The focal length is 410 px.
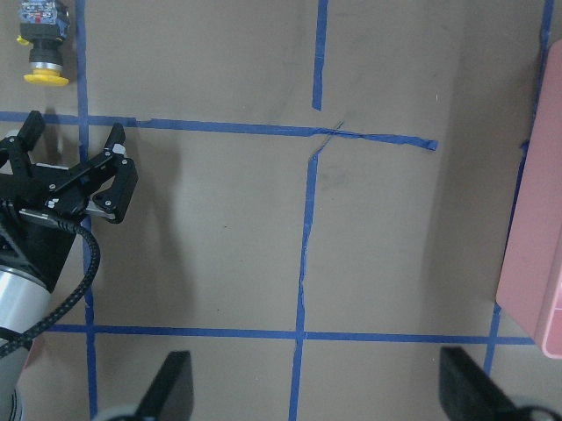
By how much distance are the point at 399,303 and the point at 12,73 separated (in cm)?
48.7

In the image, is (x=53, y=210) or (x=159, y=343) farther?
(x=159, y=343)

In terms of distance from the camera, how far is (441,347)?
49.1 cm

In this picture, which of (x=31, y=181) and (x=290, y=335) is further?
(x=290, y=335)

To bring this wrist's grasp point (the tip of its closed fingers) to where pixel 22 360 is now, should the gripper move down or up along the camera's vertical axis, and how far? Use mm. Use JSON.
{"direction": "down", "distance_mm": 60}

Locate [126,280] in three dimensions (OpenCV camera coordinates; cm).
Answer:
(-17.6, 7.7, 45.9)

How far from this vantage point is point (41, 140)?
0.43 m

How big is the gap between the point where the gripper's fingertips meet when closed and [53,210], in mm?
266

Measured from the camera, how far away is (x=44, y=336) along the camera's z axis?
0.47m

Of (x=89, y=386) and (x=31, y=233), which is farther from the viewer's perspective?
(x=89, y=386)

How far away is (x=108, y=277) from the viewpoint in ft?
1.50

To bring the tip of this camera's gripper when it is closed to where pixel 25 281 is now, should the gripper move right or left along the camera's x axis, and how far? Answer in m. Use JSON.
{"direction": "left", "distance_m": 0.208}

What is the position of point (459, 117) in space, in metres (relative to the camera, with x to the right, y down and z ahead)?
(0.191, -0.102, 0.439)

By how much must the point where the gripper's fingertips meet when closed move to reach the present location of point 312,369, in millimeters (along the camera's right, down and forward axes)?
(24, 132, 329)

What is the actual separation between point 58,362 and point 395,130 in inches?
18.41

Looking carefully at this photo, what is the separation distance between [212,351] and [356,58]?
36.6cm

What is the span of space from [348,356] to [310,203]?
0.19m

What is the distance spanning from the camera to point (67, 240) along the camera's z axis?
0.34 meters

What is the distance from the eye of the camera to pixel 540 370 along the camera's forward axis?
504 millimetres

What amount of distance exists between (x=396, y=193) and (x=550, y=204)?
5.80 inches

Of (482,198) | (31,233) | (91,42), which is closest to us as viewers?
(31,233)

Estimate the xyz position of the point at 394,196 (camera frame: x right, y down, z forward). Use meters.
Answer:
(0.125, -0.018, 0.453)

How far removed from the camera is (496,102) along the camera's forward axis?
17.25 inches

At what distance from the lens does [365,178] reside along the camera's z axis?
0.45 m

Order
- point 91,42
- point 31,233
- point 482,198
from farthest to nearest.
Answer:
point 482,198, point 91,42, point 31,233

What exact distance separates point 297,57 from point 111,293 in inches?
12.99

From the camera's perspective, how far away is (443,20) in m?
0.42
